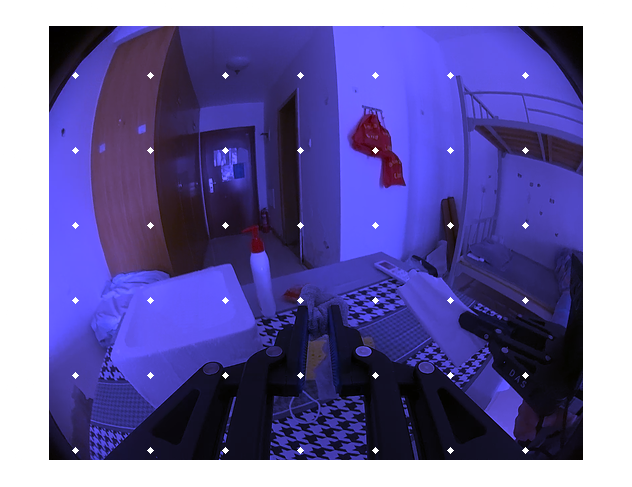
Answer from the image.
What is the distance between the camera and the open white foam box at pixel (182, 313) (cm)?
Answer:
Around 19.5 cm.
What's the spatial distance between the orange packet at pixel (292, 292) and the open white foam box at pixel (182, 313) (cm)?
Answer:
Just about 31.3 cm.
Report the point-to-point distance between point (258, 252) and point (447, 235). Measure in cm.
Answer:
Estimated: 232.7 cm.
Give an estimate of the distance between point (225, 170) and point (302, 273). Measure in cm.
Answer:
They're about 343.9 cm apart.
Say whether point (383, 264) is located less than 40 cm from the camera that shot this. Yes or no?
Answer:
no
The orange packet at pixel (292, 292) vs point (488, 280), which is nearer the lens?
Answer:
The orange packet at pixel (292, 292), I think.
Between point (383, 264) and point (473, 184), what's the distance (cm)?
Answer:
My estimate is 187.4 cm.
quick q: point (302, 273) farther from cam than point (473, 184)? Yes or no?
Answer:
no
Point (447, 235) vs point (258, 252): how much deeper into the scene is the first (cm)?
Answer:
by 164.7 cm
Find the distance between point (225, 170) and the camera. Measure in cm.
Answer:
Roughly 318.8 cm.
